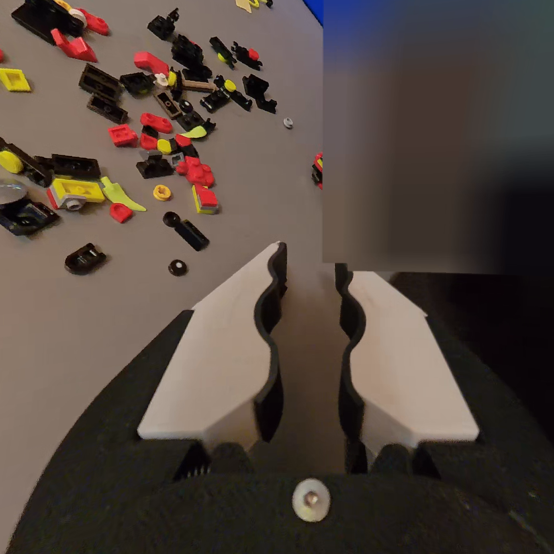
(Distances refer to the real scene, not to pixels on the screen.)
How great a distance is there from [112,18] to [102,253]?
0.155 metres

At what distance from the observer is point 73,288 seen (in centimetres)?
13.7

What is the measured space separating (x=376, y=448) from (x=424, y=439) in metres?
0.015

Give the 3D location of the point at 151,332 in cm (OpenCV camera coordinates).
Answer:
(-5.2, 2.4, 14.6)

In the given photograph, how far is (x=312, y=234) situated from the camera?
0.233 metres

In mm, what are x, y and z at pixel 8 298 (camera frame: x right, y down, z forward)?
(-92, 8, 125)

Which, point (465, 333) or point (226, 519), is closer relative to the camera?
point (226, 519)

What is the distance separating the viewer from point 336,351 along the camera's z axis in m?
0.202

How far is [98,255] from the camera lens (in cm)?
14.3

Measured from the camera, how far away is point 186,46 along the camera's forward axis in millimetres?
219

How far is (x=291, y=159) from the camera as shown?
0.833 ft

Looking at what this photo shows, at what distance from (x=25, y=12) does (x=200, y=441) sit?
0.214m

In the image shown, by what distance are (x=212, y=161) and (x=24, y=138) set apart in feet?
0.285

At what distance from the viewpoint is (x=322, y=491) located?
51mm

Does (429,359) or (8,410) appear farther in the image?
(8,410)

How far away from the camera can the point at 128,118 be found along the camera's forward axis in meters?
0.183

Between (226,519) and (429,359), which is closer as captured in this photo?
(226,519)
